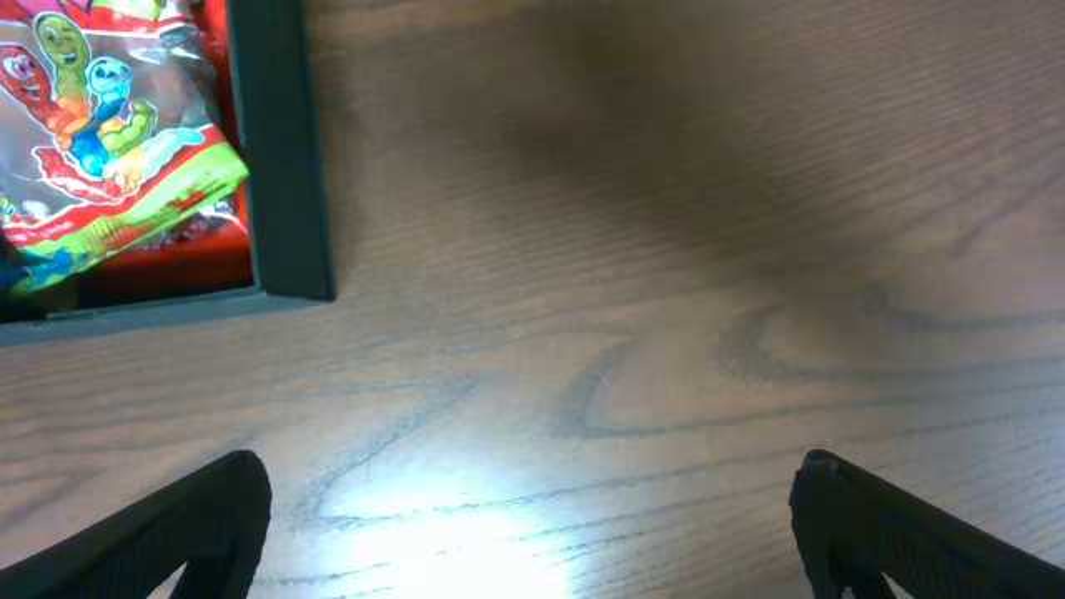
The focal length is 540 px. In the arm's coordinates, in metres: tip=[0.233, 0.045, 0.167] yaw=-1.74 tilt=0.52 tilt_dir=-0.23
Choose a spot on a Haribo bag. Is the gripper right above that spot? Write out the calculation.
Haribo bag: at (120, 160)
Spot straight below the gripper: (516, 399)
Gap right in the image ≈ -0.139 m
Gap up in the image ≈ 0.090 m
Image right, in the arm's axes = (cos(yaw), sin(yaw)) = (cos(-1.74), sin(-1.74)) = (-0.168, -0.986)
Image up, in the arm's axes = (-sin(yaw), cos(yaw)) = (0.986, -0.168)
Move = gap right × image right + gap up × image up = -0.139 × (-0.168, -0.986) + 0.090 × (0.986, -0.168) = (0.112, 0.122) m
Target = tip + move = (0.233, 0.045) + (0.112, 0.122) = (0.345, 0.167) m
Length of the move = √(0.112² + 0.122²) = 0.166 m
Lined up (within 0.02 m)? 0.166 ≥ 0.02, so no
